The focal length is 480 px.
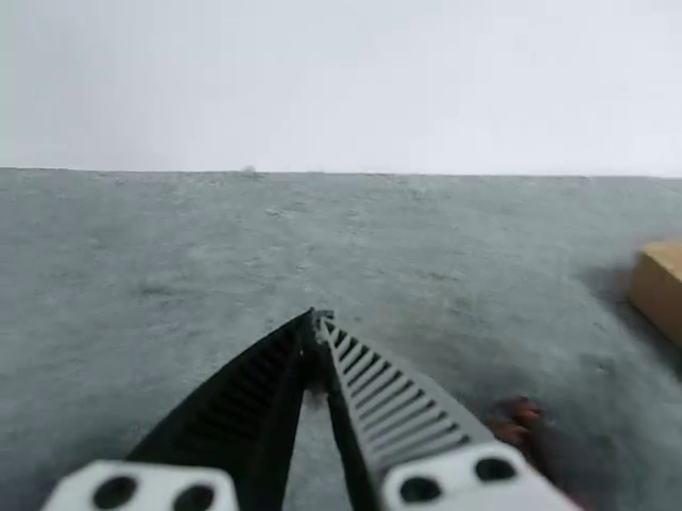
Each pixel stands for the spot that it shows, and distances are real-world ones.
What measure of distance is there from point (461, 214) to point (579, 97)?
0.171 metres

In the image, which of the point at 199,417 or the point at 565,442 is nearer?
the point at 199,417

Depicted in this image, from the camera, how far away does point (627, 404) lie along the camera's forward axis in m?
0.260

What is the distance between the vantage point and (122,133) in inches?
16.81

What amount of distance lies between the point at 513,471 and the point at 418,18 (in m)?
0.400

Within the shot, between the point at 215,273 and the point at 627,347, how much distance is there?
265 mm

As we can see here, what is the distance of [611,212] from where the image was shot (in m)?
0.435

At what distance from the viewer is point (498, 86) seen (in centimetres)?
43.9

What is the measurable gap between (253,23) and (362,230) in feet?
0.617

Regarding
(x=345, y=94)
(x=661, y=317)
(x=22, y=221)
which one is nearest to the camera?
(x=661, y=317)

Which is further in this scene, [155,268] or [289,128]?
[289,128]

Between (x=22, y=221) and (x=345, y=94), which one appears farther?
(x=345, y=94)

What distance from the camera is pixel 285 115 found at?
17.06 inches

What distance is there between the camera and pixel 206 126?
0.431 metres

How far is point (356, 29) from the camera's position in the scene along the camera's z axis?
39.8 centimetres

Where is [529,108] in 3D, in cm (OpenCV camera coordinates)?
(17.8, -14.1, 45.5)

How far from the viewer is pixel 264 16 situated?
38.5cm

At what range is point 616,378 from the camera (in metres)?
0.274

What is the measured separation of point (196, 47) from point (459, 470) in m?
0.402

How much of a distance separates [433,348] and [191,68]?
0.301 m

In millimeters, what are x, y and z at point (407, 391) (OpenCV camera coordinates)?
(13, 27, 97)

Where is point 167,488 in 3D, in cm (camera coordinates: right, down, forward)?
(-2.6, 3.4, 7.1)

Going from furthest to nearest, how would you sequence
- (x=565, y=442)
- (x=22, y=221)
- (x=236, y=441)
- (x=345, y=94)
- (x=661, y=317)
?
(x=345, y=94), (x=22, y=221), (x=661, y=317), (x=565, y=442), (x=236, y=441)
